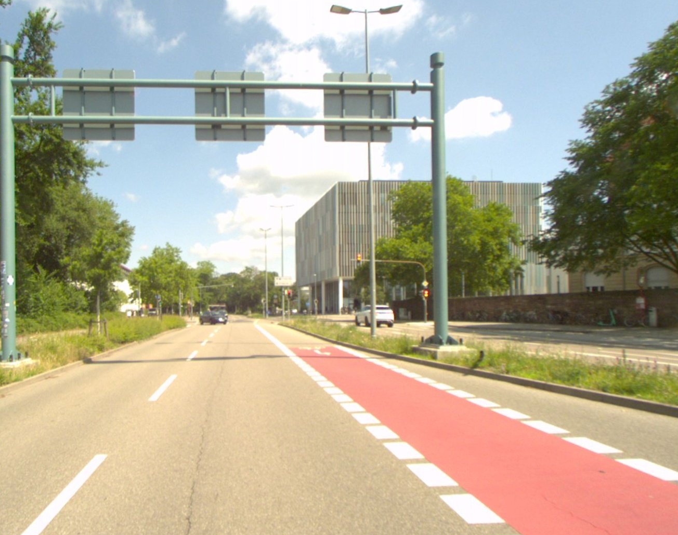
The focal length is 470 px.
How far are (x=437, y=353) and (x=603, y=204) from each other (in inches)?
873

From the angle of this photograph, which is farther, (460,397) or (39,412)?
(460,397)

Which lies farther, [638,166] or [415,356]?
[638,166]

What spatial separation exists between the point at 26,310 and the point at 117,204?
31.3m

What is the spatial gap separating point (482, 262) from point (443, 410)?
1972 inches

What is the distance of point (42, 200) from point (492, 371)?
83.3ft

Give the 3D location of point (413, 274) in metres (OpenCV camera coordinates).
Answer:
(6.89, 0.92, 52.17)

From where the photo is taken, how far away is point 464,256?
52.0m

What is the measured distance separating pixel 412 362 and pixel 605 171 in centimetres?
2561

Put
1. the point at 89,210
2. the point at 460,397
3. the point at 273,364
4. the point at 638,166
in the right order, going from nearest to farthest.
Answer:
the point at 460,397, the point at 273,364, the point at 638,166, the point at 89,210

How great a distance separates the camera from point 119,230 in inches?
1505

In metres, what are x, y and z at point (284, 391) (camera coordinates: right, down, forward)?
(-1.09, 2.38, 8.88)

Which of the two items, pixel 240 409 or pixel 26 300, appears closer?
pixel 240 409

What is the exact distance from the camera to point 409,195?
59134 millimetres

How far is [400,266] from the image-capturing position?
52.8m

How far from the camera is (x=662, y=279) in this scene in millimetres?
51285

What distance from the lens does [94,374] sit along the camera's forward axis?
1104 cm

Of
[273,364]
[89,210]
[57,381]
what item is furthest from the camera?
[89,210]

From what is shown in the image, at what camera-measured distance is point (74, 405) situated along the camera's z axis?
731 centimetres

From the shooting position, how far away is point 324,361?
13581 millimetres

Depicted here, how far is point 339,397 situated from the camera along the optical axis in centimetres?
836

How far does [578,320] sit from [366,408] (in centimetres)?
3286

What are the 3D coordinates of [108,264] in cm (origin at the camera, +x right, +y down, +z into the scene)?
(-873, -19, 1644)
